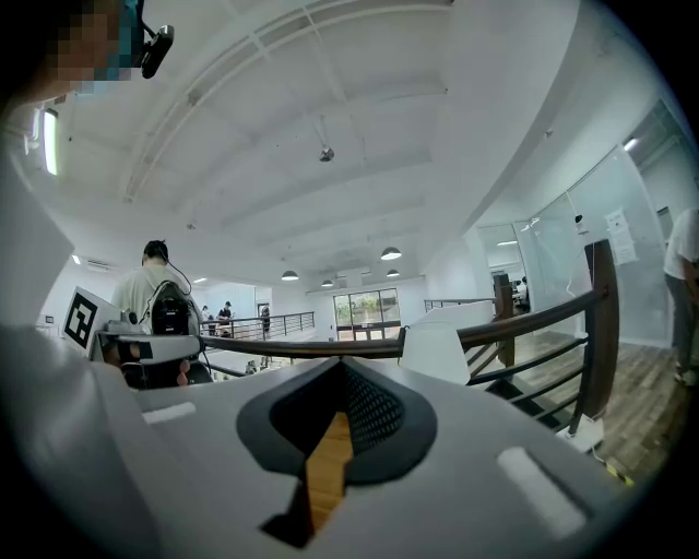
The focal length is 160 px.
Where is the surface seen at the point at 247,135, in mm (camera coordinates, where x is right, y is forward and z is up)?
(-1479, 1737, 2064)

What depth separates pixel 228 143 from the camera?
1752 mm

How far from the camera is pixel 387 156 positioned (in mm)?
2523

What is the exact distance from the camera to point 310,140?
2.074 meters

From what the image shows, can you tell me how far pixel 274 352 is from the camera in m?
0.768

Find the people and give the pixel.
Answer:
(226, 316)

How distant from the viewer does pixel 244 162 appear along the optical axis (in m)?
2.193

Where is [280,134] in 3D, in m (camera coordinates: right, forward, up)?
(-1.006, 1.874, 2.092)

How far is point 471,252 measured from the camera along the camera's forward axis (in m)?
2.676

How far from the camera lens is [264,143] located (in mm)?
1961

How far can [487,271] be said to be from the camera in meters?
2.515
